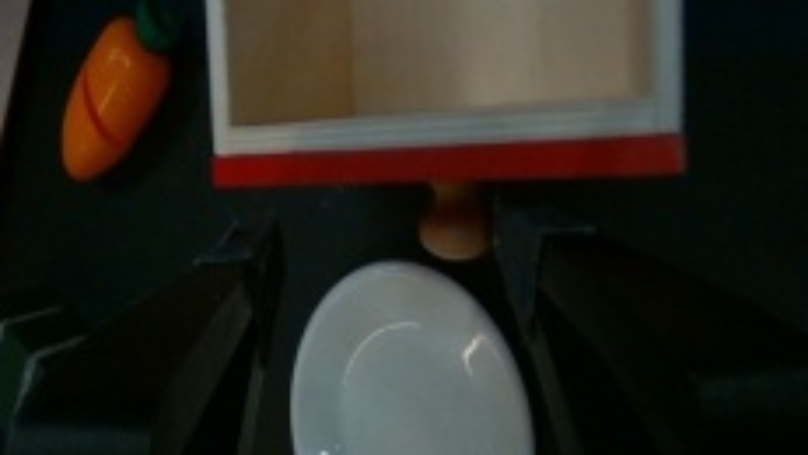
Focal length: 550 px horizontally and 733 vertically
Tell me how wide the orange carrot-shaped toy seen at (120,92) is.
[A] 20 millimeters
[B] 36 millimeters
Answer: B
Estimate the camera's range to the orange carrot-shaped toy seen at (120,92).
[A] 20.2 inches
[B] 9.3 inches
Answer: B
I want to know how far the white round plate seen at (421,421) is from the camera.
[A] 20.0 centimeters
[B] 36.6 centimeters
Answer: A
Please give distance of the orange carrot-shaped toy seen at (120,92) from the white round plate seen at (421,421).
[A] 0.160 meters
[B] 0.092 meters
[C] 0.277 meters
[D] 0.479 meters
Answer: A
